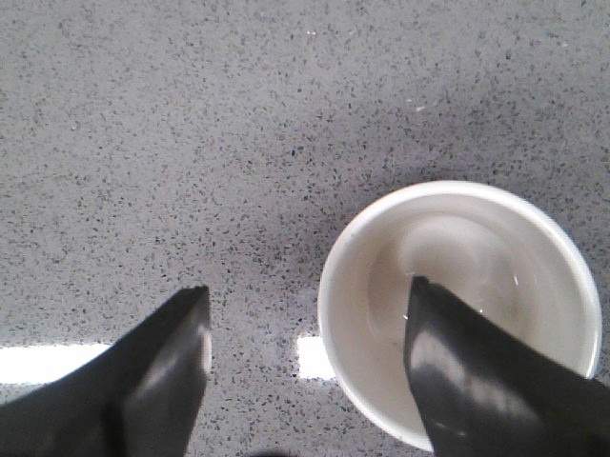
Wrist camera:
Relative to the camera, the white cylindrical mug at 477,248 sits at a depth of 0.246 m.
The depth of point 401,120 is 0.264 m.
Looking through the camera, point 78,306 is about 0.303 m away.
Point 418,29 lies at roughly 0.268 m from the camera.
From where the picture was taken, point 11,328 is about 0.313 m away.
Seen from the camera, point 515,287 lies at a depth of 0.239 m.
The 3D distance between point 186,302 and the white cylindrical mug at 477,248 comes to 0.182 m.
